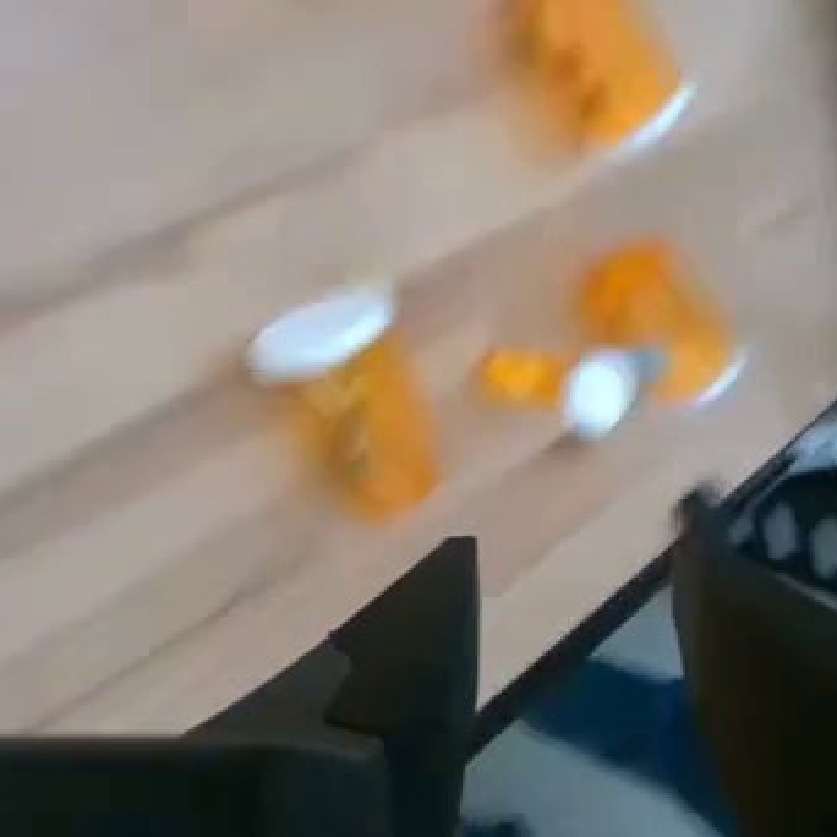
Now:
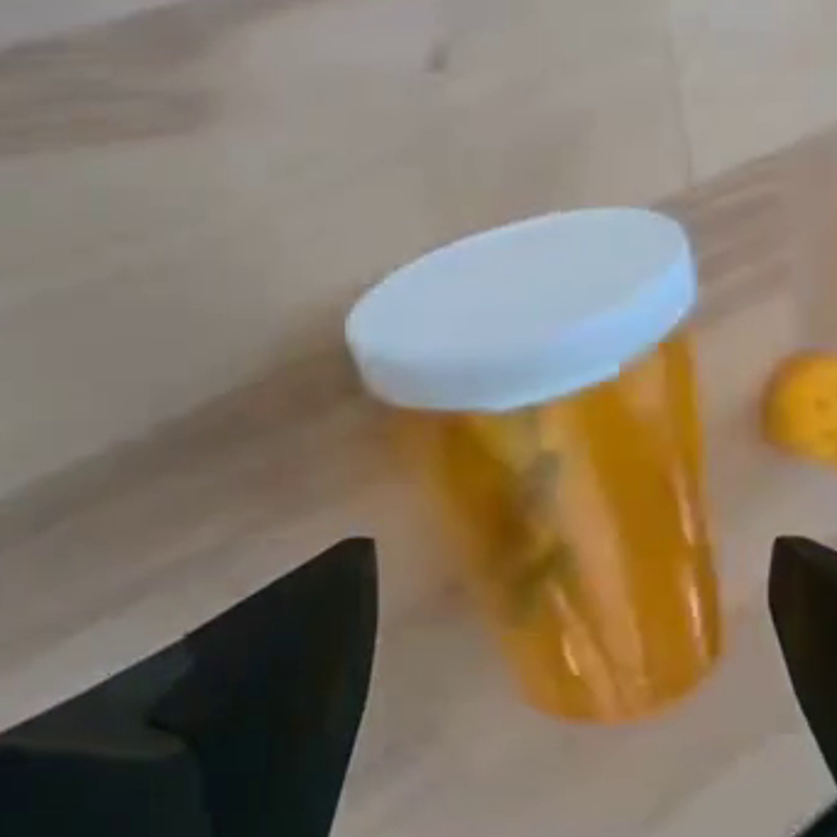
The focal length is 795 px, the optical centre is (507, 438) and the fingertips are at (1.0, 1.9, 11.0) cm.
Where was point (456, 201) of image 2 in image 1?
[296, 293]
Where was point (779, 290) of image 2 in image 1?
[474, 316]
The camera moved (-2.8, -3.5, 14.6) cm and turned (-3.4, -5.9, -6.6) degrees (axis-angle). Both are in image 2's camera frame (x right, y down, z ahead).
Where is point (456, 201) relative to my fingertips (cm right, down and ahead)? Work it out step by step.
Same point in image 1: (296, 293)
Lens distortion: small
Corrected for the turn = (296, 293) rotated by (3.4, 5.9, 6.6) degrees = (400, 229)
Shift in x = 400 - 456 = -56 px
Pixels from centre = 400 - 507 = -107 px
Depth = (focal length * move right - pixels from centre * move ahead) / shift = (795 * (-2.8) - (-107) * 14.6) / (-56) = (-2226 - (-1562.2)) / (-56) = -663.8 / (-56) = 11.9 cm
Right of the camera = (x - centre x) * depth / focal length = (456 - 507) * 11.9 / 795 = -0.8 cm
Down from the camera = (y - centre y) * depth / focal length = (201 - 438) * 11.9 / 795 = -3.5 cm
Offset = (right, down, depth) - fingertips = (-0.8, -3.5, 11.9) - (1.0, 1.9, 11.0) = (-1.8, -5.4, 0.9) cm
Between the fingers? no
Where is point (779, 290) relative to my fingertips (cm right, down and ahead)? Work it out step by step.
Same point in image 1: (474, 316)
Lens distortion: small
Corrected for the turn = (474, 316) rotated by (3.4, 5.9, 6.6) degrees = (573, 269)
Shift in x = 573 - 779 = -206 px
Pixels from centre = 573 - 507 = 66 px
Depth = (focal length * move right - pixels from centre * move ahead) / shift = (795 * (-2.8) - 66 * 14.6) / (-206) = (-2226 - 963.6) / (-206) = -3189.6 / (-206) = 15.5 cm
Right of the camera = (x - centre x) * depth / focal length = (779 - 507) * 15.5 / 795 = 5.3 cm
Down from the camera = (y - centre y) * depth / focal length = (290 - 438) * 15.5 / 795 = -2.9 cm
Offset = (right, down, depth) - fingertips = (5.3, -2.9, 15.5) - (1.0, 1.9, 11.0) = (4.3, -4.8, 4.5) cm
Between the fingers? no
